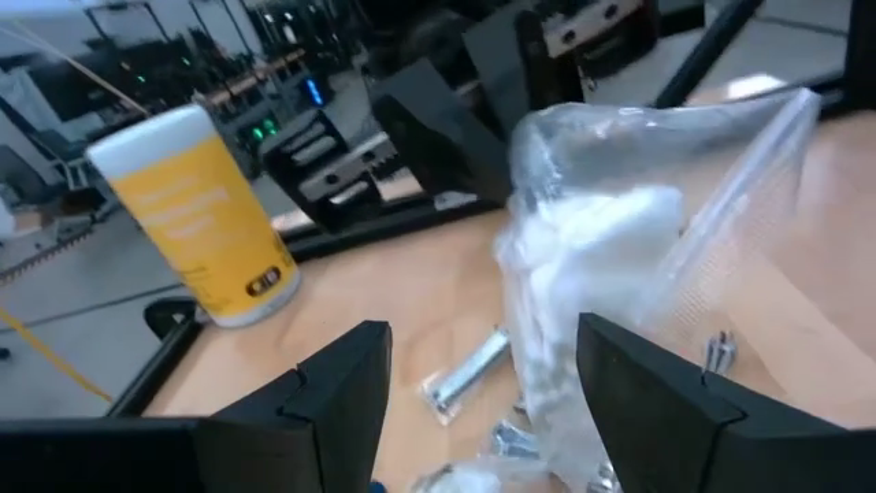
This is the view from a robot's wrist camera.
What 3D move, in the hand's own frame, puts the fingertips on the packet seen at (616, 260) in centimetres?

right: 3.4 centimeters / up: 1.5 centimeters / forward: 0.7 centimeters

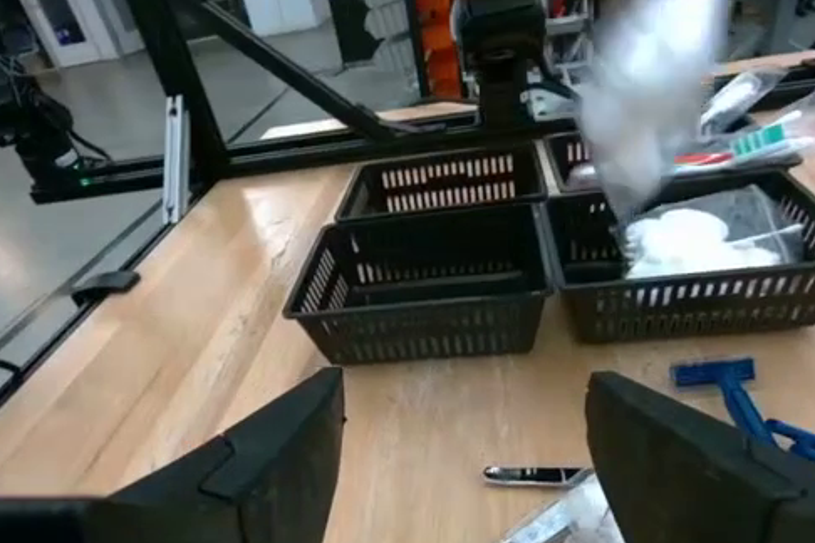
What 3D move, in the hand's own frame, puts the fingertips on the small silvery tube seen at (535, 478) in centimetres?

right: 5.0 centimeters / down: 11.6 centimeters / forward: 11.3 centimeters

